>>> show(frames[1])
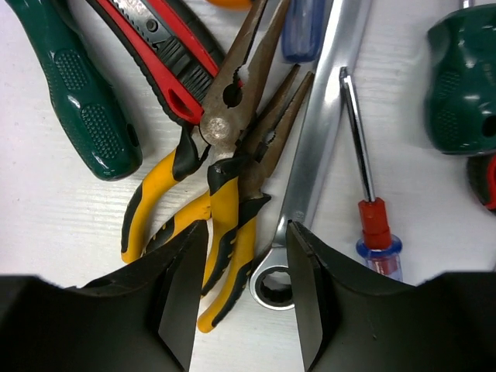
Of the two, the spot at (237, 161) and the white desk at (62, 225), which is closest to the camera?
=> The spot at (237, 161).
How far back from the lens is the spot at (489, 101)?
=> 12.2 cm.
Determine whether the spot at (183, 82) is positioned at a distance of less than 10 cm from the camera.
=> No.
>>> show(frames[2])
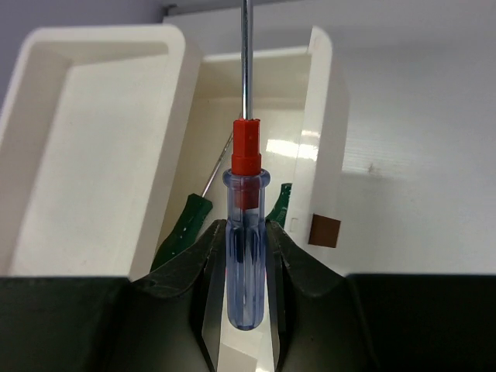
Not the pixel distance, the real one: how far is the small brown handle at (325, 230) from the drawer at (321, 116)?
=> 7.5 cm.
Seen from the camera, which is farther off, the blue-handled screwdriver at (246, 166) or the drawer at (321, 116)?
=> The drawer.
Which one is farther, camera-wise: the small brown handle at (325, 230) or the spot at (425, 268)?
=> The spot at (425, 268).
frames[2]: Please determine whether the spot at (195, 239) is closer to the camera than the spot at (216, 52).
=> Yes.
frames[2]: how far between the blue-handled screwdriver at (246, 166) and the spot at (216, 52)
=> 48.8 cm.
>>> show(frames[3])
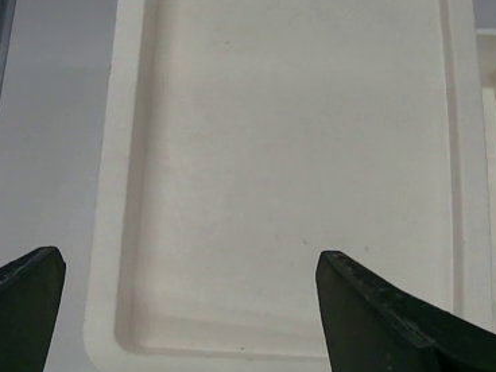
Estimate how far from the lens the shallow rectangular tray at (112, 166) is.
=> 24.7 cm.
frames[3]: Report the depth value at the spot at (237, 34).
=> 30.4 cm.
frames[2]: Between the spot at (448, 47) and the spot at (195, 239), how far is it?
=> 37.4 cm.
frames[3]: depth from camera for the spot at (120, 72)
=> 25.9 cm.
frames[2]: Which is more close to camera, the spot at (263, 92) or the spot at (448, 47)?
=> The spot at (263, 92).
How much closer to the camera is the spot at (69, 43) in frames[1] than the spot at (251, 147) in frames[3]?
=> 15.1 cm.
